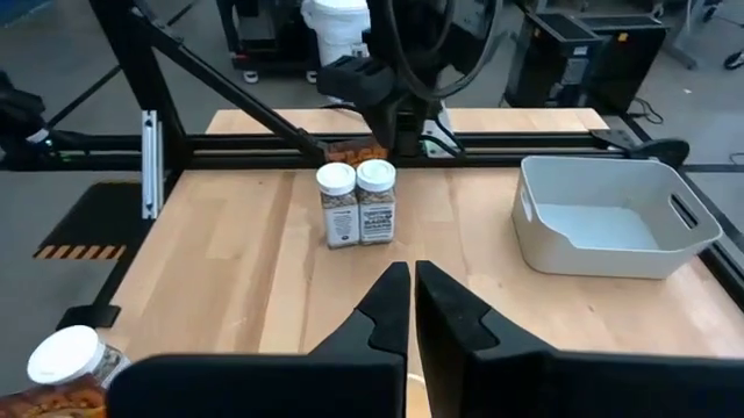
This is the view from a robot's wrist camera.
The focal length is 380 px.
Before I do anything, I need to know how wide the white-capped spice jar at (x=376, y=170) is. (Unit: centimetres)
4.1
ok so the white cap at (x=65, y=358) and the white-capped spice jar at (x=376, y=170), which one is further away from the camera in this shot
white-capped spice jar
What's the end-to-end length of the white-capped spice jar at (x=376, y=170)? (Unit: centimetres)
10.8
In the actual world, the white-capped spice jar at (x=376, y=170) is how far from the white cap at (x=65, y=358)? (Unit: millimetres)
319
